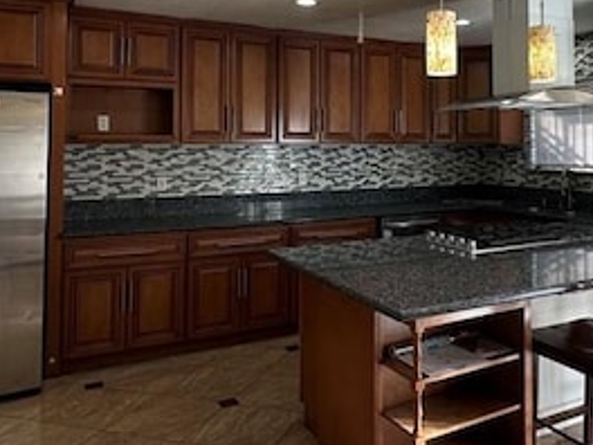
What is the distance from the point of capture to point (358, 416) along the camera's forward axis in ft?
8.21

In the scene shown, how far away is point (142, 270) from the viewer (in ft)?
13.1

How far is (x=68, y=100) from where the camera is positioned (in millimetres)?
4062

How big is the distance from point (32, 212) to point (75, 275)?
520 millimetres

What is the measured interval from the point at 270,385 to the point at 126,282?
1.13 metres

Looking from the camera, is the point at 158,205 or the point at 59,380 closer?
the point at 59,380

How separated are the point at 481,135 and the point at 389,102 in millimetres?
864

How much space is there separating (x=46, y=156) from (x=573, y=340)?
2.88 meters

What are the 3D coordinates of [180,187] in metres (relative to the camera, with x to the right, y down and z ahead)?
(-0.84, -0.31, 4.67)

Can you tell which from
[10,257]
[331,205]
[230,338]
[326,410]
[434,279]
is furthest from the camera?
[331,205]

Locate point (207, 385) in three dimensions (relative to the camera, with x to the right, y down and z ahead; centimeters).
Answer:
(-46, 88, 366)

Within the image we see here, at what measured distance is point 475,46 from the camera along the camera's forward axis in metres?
4.83

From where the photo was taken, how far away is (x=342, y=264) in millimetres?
2602

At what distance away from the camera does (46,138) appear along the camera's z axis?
11.4 feet

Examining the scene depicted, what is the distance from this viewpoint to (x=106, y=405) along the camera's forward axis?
11.4 ft

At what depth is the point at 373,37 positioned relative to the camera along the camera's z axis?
4.77 metres

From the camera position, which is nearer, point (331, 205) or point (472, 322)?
point (472, 322)

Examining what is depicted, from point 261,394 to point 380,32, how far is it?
2837 mm

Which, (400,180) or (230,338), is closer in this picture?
(230,338)

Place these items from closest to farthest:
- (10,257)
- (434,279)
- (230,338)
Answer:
(434,279) → (10,257) → (230,338)

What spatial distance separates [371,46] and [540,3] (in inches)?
87.7

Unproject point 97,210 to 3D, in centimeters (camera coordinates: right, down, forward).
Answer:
(-135, -14, 443)

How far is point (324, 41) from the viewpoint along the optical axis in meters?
4.59
